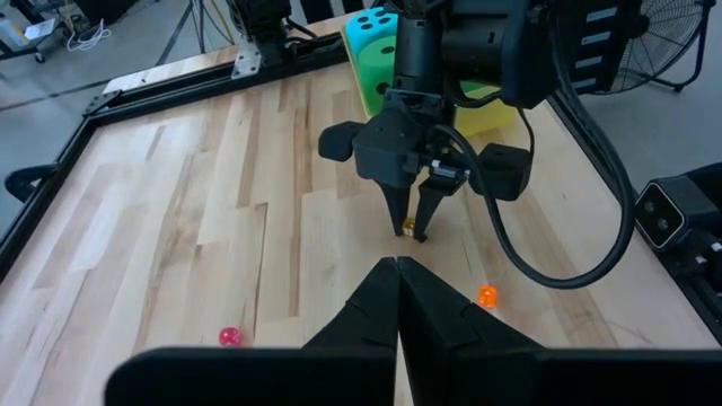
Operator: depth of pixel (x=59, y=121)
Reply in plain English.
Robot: The camera is 281.4 cm from pixel (x=59, y=121).
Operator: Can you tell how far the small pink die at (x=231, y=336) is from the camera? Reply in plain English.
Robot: It's roughly 33.7 cm from the lens.
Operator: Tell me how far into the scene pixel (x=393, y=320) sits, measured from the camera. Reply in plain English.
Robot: It's about 6.8 cm away.
